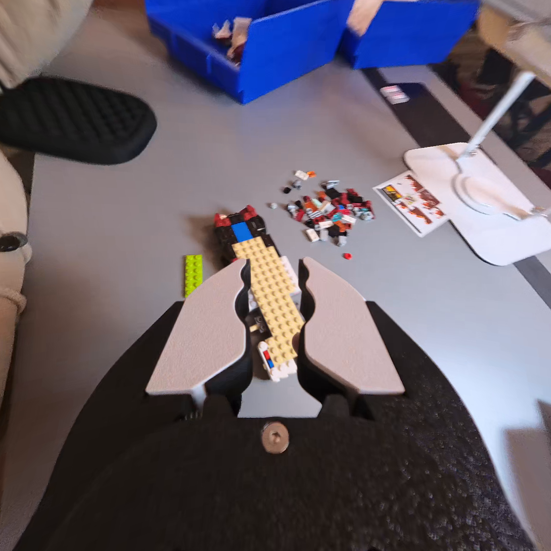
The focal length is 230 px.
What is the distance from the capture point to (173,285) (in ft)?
0.778

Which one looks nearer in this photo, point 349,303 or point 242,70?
point 349,303

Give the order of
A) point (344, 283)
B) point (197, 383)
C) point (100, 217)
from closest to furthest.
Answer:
point (197, 383) < point (344, 283) < point (100, 217)

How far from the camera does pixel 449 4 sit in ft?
1.424

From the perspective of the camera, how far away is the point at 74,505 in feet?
0.142

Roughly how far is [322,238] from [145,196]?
22.1 centimetres

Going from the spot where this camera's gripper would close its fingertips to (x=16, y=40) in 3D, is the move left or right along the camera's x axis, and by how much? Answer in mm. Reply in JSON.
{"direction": "left", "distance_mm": 283}

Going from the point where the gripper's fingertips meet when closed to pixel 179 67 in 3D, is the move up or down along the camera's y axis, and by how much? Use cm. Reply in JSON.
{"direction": "up", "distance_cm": 35.2}

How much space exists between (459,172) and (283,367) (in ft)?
1.395

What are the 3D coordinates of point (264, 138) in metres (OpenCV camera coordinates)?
(-0.017, -0.210, 0.354)

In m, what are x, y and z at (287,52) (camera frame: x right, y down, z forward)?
(0.020, -0.356, 0.369)

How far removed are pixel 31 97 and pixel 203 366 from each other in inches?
17.48

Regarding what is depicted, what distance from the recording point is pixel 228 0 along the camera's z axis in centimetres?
43.4

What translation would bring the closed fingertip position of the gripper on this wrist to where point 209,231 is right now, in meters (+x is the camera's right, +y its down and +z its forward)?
(-0.077, -0.043, 0.126)

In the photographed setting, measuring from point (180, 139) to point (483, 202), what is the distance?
452 millimetres

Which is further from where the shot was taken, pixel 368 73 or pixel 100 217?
pixel 368 73

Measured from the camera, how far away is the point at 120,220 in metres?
0.259

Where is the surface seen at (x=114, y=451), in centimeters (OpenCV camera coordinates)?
(-3.5, 3.9, 5.1)

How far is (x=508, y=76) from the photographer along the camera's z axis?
1.686 metres

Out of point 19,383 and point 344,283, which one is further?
point 19,383

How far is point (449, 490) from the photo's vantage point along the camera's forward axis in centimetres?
4.2

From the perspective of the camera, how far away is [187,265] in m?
0.244

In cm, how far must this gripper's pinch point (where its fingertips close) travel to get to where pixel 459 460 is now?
11.3

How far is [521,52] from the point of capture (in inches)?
9.23

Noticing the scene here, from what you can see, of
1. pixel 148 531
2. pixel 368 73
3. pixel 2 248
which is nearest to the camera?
pixel 148 531

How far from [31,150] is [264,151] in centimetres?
28.7

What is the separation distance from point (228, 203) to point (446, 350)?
30.1cm
